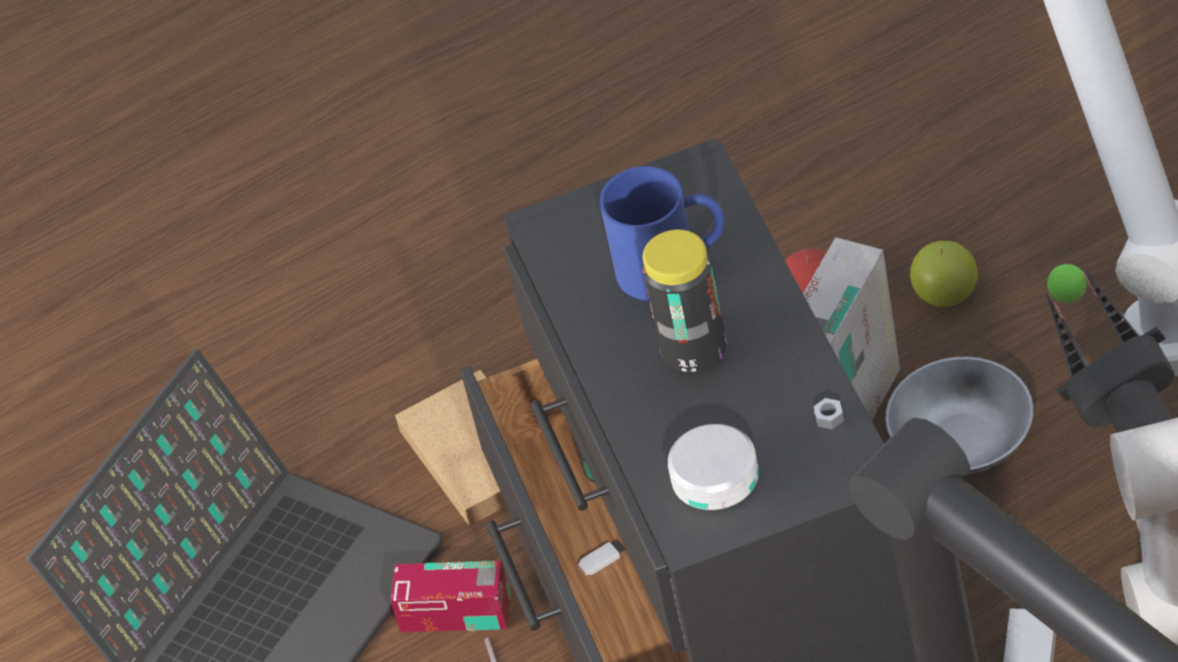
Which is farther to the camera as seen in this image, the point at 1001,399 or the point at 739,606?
the point at 1001,399

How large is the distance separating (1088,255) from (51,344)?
124.0 cm

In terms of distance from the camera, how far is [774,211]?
4.751 m

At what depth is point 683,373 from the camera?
3.966m

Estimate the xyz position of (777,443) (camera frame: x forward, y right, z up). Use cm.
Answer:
(389.0, 18.4, -11.0)

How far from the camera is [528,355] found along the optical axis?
15.297 ft

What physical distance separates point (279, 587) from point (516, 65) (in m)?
0.838

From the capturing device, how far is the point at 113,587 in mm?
4406

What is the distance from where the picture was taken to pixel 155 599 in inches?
175.16

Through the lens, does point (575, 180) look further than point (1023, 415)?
Yes

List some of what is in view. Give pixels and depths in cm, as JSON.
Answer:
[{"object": "nut", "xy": [828, 407], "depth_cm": 390.2}, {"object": "jar", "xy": [684, 301], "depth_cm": 387.8}]

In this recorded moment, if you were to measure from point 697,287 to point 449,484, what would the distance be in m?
0.728

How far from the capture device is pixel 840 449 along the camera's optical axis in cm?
387.3

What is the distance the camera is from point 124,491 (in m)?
4.413

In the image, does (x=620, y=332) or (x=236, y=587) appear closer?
(x=620, y=332)

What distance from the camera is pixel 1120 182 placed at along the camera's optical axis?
169.46 inches

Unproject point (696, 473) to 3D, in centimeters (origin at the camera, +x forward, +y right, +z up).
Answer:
(383.5, 10.3, -13.8)

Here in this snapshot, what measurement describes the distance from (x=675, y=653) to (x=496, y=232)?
0.832 metres
